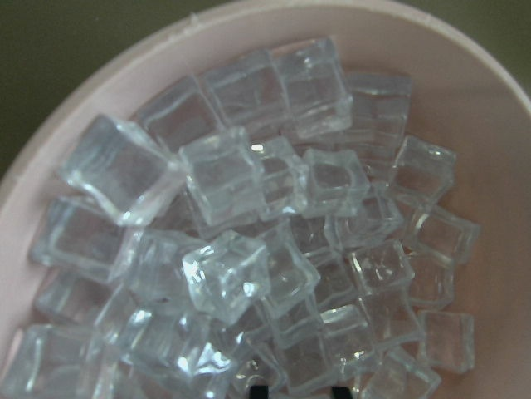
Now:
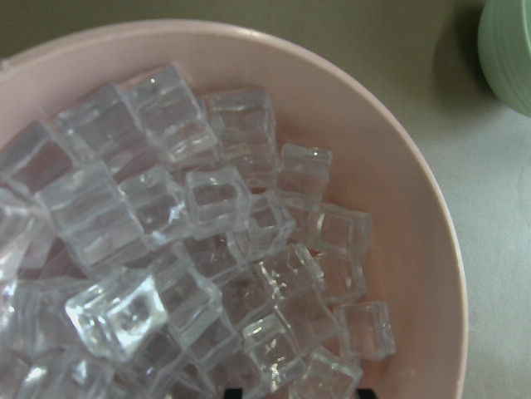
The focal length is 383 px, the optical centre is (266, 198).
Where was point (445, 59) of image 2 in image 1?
out of view
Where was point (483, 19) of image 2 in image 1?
out of view
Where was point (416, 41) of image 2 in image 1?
out of view
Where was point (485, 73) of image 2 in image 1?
out of view
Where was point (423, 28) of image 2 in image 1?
out of view
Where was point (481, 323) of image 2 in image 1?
out of view
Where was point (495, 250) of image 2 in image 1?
out of view
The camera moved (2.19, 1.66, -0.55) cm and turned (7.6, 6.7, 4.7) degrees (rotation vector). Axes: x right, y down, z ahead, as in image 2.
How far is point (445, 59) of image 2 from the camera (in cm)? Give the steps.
Same point in image 1: out of view, so can't triangulate
Estimated depth ≈ 30.1 cm
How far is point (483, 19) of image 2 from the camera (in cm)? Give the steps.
Same point in image 1: out of view, so can't triangulate
Estimated depth ≈ 29.0 cm
